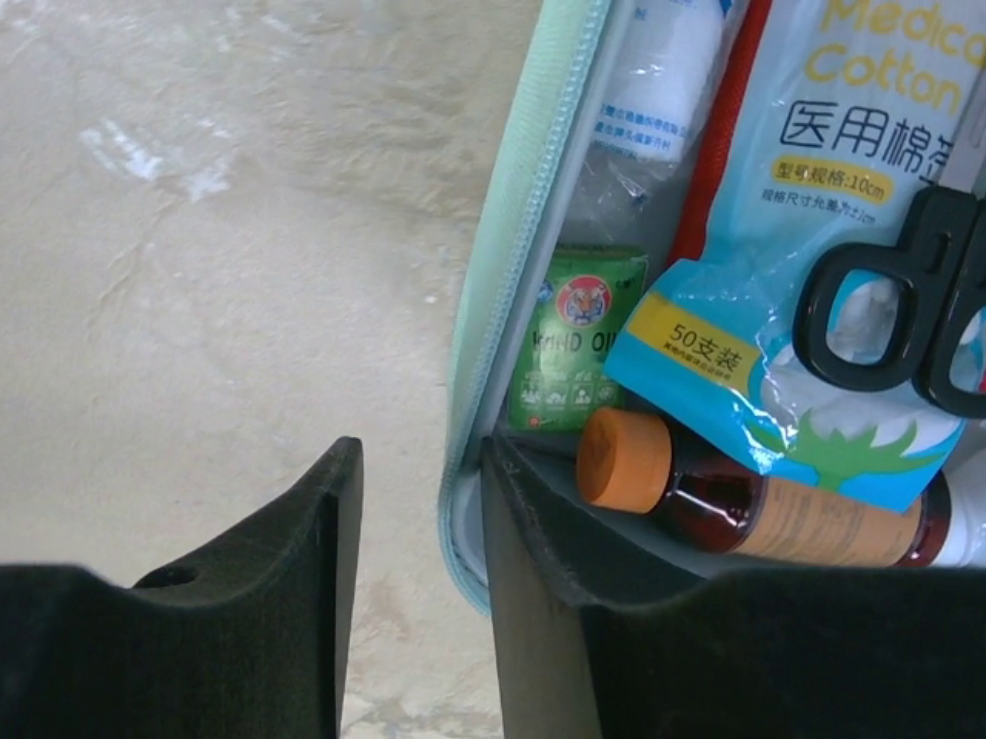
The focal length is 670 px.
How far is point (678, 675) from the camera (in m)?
0.04
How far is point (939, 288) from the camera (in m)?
0.15
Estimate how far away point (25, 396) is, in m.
0.24
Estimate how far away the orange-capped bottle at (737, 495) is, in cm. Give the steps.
Actual size ≈ 10.0 cm
Edge pixels: (577, 462), (944, 538)
Size in the image = √((944 - 577)² + (538 - 462)²) = 375 px
Depth = focal length · actual size / size in the image = 670 · 10.0 / 375 = 17.9 cm
